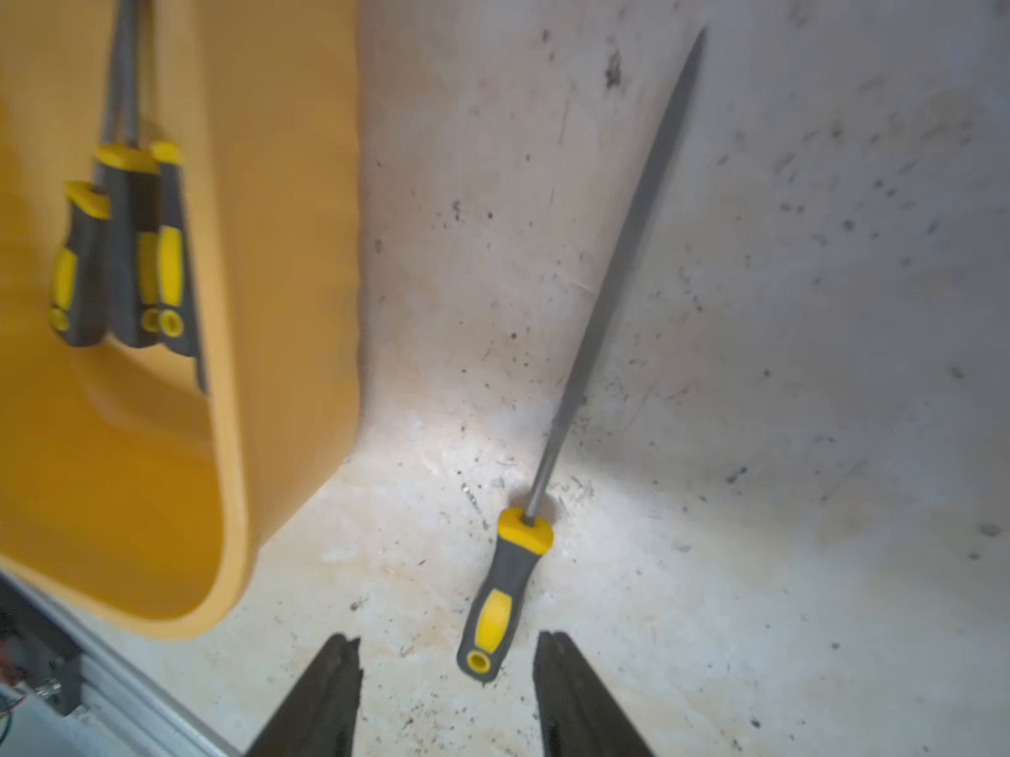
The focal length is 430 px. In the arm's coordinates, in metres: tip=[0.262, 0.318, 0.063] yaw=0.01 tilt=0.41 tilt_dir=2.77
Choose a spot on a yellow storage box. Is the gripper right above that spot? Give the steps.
Yellow storage box: at (122, 486)
Spot straight below the gripper: (506, 521)
Offset right in the picture ≈ -0.140 m
Offset up in the picture ≈ -0.006 m (as if seen from straight overhead; perspective puts the point's pixel above the landing spot)
Picture right, in the arm's axes = (cos(yaw), sin(yaw)) = (cos(0.01), sin(0.01)) = (1.000, 0.010)
Picture up, in the arm's axes = (-sin(yaw), cos(yaw)) = (-0.010, 1.000)
Move = offset right × picture right + offset up × picture up = -0.140 × (1.000, 0.010) + (-0.006) × (-0.010, 1.000) = (-0.140, -0.007) m
New position = tip + move = (0.262, 0.318) + (-0.140, -0.007) = (0.122, 0.311) m
Distance to move = √((-0.140)² + (-0.007)²) = 0.140 m
Lined up (within 0.02 m)? 0.140 ≥ 0.02, so no
